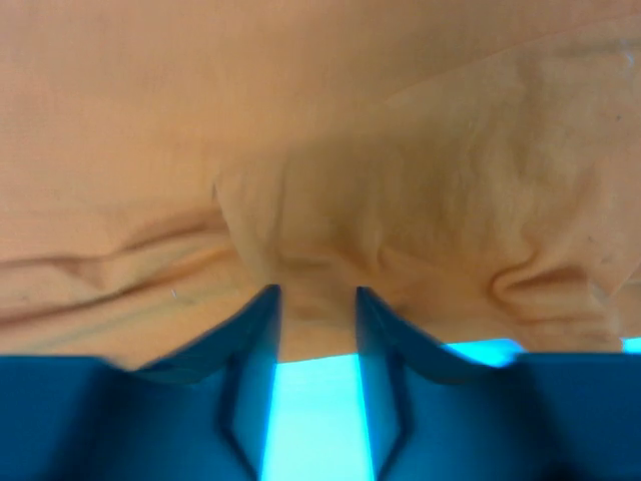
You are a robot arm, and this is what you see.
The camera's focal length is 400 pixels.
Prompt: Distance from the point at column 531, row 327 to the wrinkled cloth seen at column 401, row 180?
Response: ~9.7 centimeters

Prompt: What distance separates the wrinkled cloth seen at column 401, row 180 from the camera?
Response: ~16.3 centimeters

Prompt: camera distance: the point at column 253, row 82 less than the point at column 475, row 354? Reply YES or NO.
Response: YES

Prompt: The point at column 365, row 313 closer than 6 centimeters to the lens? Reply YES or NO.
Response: NO

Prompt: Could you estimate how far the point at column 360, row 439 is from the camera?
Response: ~24.2 centimeters

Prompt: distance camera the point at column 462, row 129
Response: ~15.5 centimeters

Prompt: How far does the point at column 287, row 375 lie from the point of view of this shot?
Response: ~21.8 centimeters

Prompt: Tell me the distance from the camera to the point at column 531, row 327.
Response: ~18.6 centimeters

